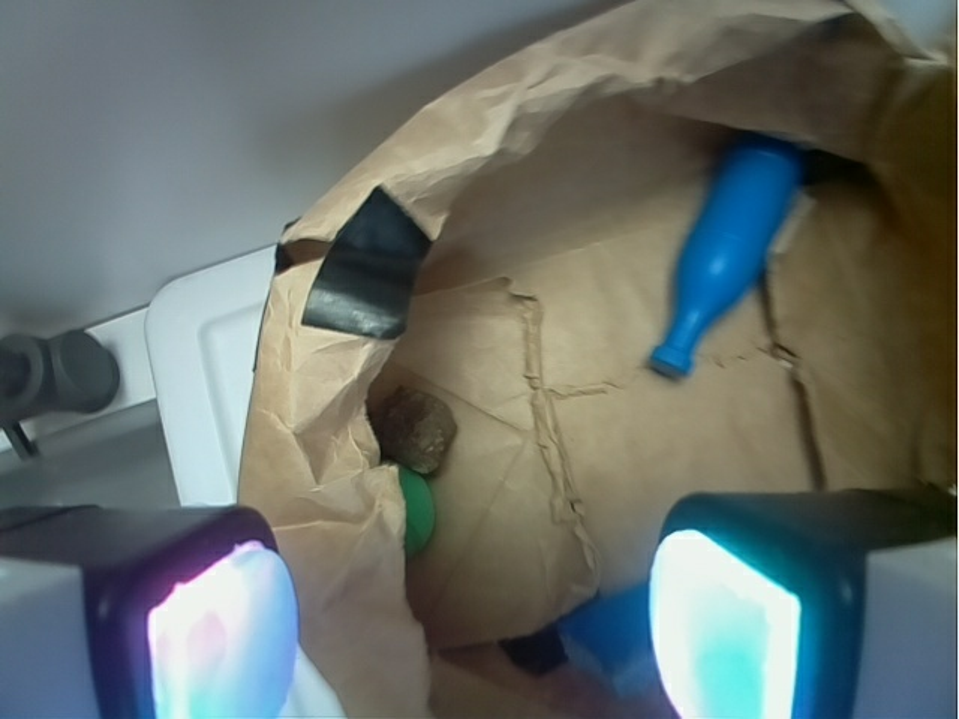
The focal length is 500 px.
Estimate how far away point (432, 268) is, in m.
0.220
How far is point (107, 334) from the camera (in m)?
0.241
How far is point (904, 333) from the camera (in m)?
0.202
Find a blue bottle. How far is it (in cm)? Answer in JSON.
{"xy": [757, 180], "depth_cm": 19.4}
